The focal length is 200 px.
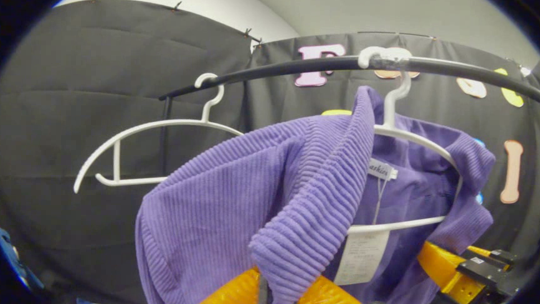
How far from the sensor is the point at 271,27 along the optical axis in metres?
1.944

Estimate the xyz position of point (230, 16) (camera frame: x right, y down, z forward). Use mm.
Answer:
(-368, -1451, 1421)

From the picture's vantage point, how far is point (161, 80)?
85.0cm

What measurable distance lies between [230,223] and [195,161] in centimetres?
5.7

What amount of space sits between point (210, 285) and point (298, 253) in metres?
0.114

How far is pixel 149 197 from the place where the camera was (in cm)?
12.5

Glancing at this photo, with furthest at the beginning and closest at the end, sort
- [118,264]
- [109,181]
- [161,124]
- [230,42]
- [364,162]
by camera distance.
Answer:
[230,42]
[118,264]
[161,124]
[109,181]
[364,162]

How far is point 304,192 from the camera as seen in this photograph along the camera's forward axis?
0.297 ft

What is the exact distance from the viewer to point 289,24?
7.741ft

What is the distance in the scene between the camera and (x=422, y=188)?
0.175 metres

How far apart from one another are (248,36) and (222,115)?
2.735ft

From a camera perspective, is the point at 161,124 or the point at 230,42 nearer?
the point at 161,124

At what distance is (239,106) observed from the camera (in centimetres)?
119.2

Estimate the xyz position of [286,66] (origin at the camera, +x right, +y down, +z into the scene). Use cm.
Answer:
(2.0, -11.9, 22.2)

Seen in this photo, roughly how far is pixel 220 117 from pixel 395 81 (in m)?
0.943

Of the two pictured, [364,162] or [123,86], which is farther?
[123,86]

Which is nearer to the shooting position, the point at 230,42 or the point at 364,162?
the point at 364,162

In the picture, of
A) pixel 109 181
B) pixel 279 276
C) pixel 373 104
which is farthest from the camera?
pixel 109 181

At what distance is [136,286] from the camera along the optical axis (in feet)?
2.098

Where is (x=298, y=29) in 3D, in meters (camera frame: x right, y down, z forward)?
(0.435, -2.150, 2.494)

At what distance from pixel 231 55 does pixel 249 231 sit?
4.498 feet

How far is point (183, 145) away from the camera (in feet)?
3.075
